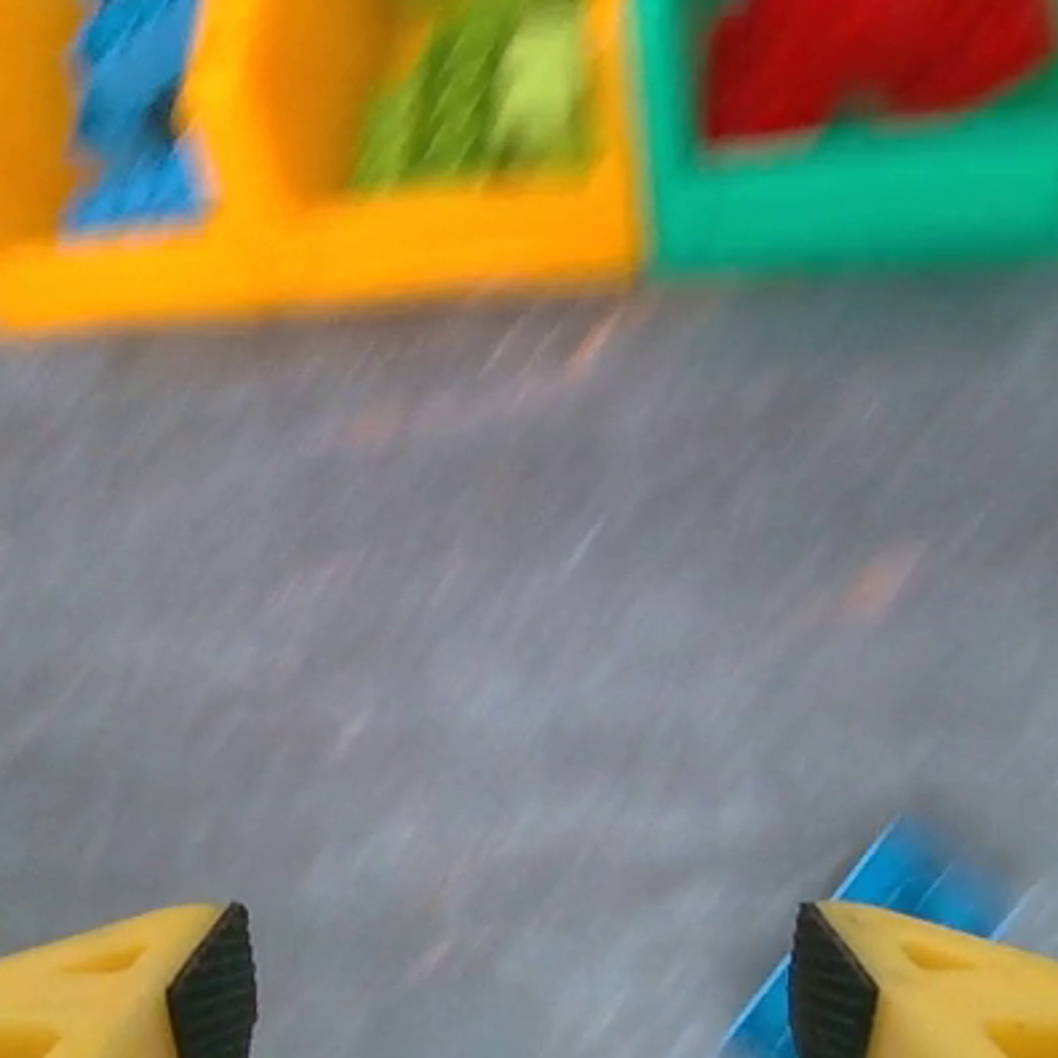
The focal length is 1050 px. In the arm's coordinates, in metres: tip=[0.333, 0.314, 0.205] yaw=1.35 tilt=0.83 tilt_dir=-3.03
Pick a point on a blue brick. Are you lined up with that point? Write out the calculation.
Blue brick: pixel (915, 877)
Going straight down, the gripper lands at: (775, 918)
Gap right in the image ≈ 0.035 m
Gap up in the image ≈ 0.009 m
Image right, in the arm's axes = (cos(yaw), sin(yaw)) = (cos(1.35), sin(1.35)) = (0.219, 0.976)
Image up, in the arm's axes = (-sin(yaw), cos(yaw)) = (-0.976, 0.219)
Move = gap right × image right + gap up × image up = 0.035 × (0.219, 0.976) + 0.009 × (-0.976, 0.219) = (-0.001, 0.036) m
Target = tip + move = (0.333, 0.314) + (-0.001, 0.036) = (0.332, 0.350) m
Length of the move = √((-0.001)² + 0.036²) = 0.036 m
Lined up (within 0.02 m)? 0.036 ≥ 0.02, so no
